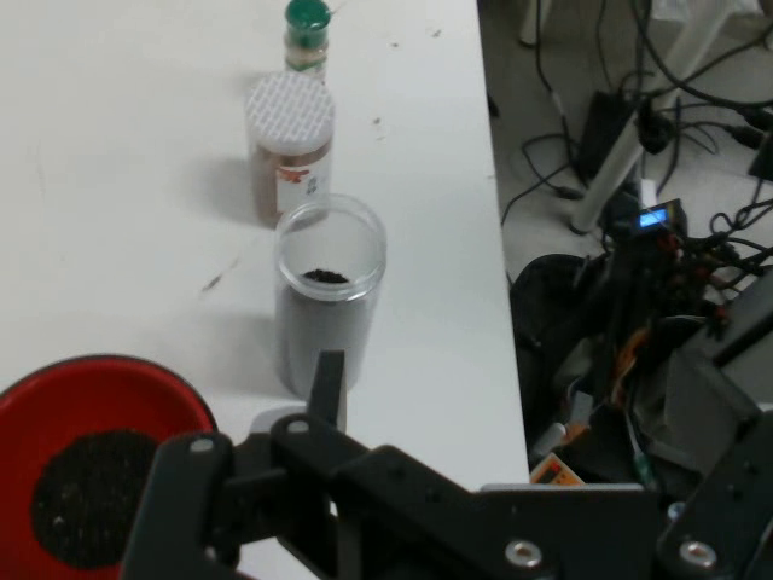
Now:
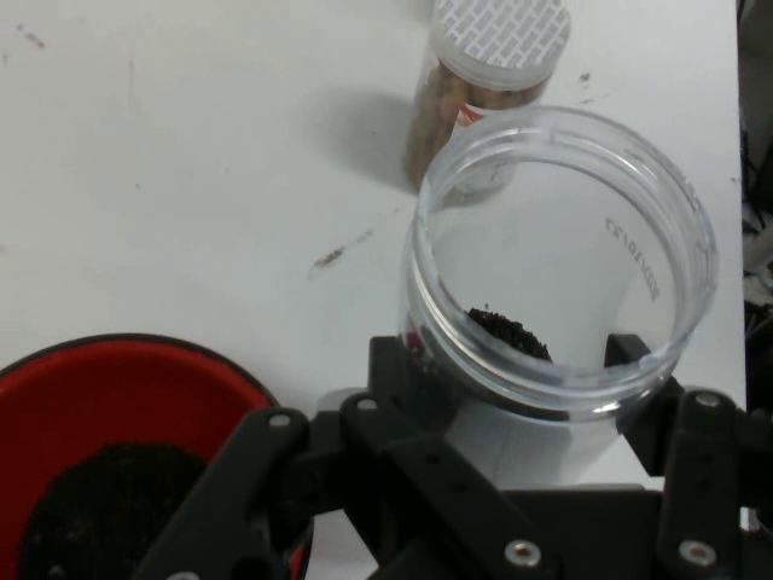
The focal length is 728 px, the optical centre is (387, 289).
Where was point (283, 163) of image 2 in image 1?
[165, 222]
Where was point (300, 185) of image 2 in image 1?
[180, 235]
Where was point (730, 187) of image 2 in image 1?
[486, 183]
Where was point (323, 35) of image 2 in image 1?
[178, 122]
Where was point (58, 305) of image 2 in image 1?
[21, 351]
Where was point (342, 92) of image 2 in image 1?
[200, 162]
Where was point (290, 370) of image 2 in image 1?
[196, 365]
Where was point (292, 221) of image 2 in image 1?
[180, 262]
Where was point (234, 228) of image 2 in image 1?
[138, 275]
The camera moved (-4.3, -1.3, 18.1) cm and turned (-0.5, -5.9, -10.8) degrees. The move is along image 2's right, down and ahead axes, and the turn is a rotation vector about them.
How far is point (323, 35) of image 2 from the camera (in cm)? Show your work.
Match in image 1: (178, 122)
Lens distortion: small
With the camera's turn undone = (178, 122) rotated by (0.5, 5.9, 10.8) degrees = (291, 90)
Shift in y = 90 − 35 = 55 px
Pixels from centre = 90 − 289 = -199 px
Depth = (focal length × move down − pixels from centre × move ahead) ÷ shift = (728 × (-1.3) − (-199) × 18.1) ÷ 55 = (-946.4 − (-3601.9)) ÷ 55 = 2655.5 ÷ 55 = 48.3 cm
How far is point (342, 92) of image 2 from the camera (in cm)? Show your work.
Match in image 1: (200, 162)
Lens distortion: small
With the camera's turn undone = (200, 162) rotated by (0.5, 5.9, 10.8) degrees = (304, 133)
Shift in y = 133 − 92 = 41 px
Pixels from centre = 133 − 289 = -156 px
Depth = (focal length × move down − pixels from centre × move ahead) ÷ shift = (728 × (-1.3) − (-156) × 18.1) ÷ 41 = (-946.4 − (-2823.6)) ÷ 41 = 1877.2 ÷ 41 = 45.8 cm
